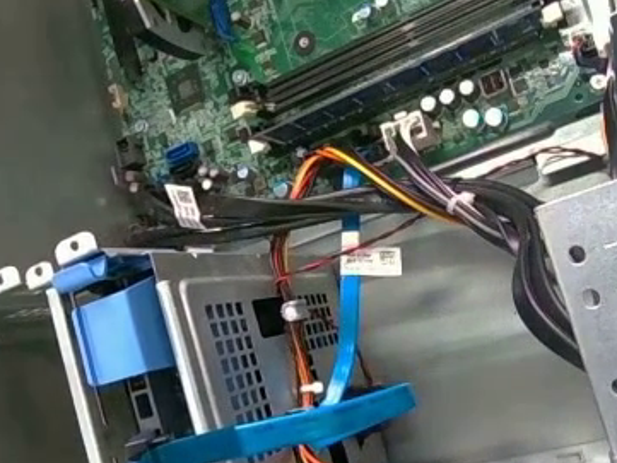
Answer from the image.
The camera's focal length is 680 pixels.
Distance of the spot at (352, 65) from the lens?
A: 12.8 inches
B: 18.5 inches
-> A
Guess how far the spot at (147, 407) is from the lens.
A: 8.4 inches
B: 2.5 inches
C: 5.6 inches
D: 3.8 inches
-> A
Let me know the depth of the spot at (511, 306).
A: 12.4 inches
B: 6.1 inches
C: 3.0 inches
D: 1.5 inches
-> A
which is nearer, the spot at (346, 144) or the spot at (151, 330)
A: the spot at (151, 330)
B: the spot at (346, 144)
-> A
